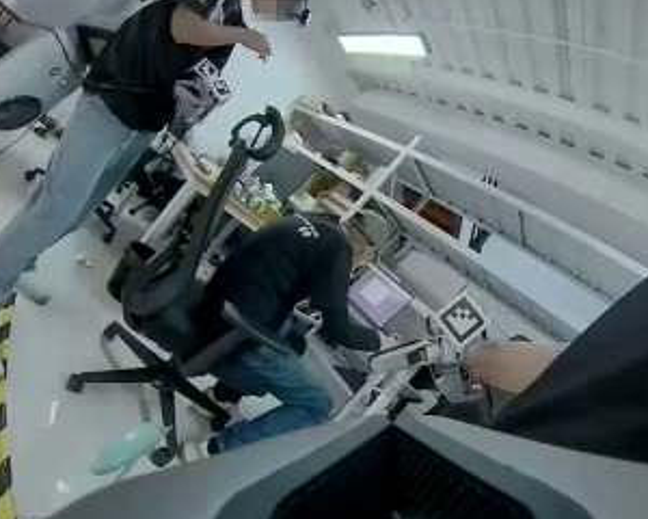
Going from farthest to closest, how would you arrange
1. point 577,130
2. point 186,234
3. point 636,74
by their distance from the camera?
point 577,130, point 636,74, point 186,234

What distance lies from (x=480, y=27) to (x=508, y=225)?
1651 mm

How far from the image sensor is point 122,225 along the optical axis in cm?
236.3

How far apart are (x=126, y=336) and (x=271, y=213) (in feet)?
4.13

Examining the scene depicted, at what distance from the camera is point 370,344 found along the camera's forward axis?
114.5 cm

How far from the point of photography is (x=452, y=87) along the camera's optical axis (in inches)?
115.02

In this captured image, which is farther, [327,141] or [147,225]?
[327,141]

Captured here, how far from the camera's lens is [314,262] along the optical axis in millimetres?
1117

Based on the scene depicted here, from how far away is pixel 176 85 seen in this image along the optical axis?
97.7cm

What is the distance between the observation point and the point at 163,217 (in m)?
1.78

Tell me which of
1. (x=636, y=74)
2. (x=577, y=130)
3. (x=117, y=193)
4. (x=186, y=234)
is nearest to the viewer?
(x=186, y=234)

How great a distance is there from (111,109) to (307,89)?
3.41m

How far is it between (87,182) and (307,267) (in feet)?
2.55

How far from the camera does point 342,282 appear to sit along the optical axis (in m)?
1.11

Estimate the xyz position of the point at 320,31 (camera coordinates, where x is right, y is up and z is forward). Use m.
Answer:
(-0.126, 2.797, 3.572)

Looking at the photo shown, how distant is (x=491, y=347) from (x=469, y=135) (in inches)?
124.20

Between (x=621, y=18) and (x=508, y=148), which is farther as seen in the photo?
(x=508, y=148)

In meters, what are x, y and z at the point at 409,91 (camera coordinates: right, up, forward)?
(1.017, 2.128, 3.740)

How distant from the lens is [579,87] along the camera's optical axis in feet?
5.88

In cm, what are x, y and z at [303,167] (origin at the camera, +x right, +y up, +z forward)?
(-17.5, 73.9, 259.6)

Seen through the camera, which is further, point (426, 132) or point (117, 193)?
point (426, 132)

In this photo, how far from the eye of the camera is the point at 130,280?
3.493 ft

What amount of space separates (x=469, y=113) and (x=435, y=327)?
3.44m
